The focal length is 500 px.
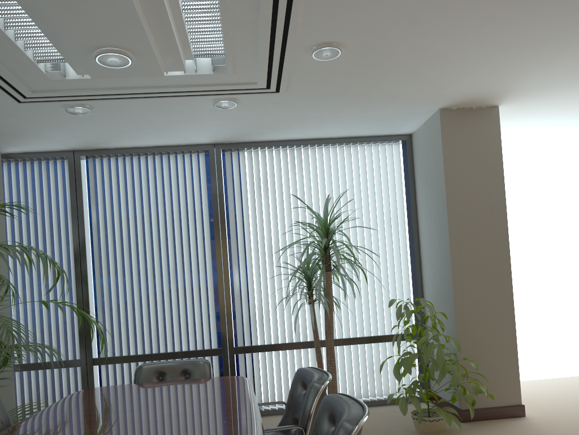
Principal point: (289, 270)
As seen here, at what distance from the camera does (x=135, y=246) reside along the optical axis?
5521 millimetres

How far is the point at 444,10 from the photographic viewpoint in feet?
9.92

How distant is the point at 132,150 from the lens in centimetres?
545

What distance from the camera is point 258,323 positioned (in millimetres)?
5669

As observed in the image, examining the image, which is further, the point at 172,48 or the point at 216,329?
the point at 216,329

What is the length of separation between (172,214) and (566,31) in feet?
13.2

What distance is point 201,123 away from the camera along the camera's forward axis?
190 inches

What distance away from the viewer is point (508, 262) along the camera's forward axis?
4870 mm

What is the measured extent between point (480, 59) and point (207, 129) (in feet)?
8.48

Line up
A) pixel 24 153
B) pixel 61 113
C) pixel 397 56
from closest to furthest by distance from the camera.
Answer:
pixel 397 56 → pixel 61 113 → pixel 24 153

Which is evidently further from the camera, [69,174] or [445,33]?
[69,174]

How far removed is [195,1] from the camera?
2.87 metres

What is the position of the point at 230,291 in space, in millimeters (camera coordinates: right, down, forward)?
(-654, 230, 5523)

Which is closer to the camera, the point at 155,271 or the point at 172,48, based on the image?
the point at 172,48

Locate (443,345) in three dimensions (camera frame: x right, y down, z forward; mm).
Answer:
(1453, 705, 4719)

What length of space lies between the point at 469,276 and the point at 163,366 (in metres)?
2.98

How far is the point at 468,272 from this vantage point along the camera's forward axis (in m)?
4.84

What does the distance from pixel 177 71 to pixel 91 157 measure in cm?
255

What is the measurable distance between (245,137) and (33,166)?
2.38 meters

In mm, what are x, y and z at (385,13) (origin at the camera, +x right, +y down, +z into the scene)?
(579, -1549, 3014)

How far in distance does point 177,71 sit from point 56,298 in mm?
3250

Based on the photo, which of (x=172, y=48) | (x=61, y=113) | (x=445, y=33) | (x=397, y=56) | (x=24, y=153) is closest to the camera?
(x=172, y=48)

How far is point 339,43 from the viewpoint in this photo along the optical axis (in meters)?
3.35
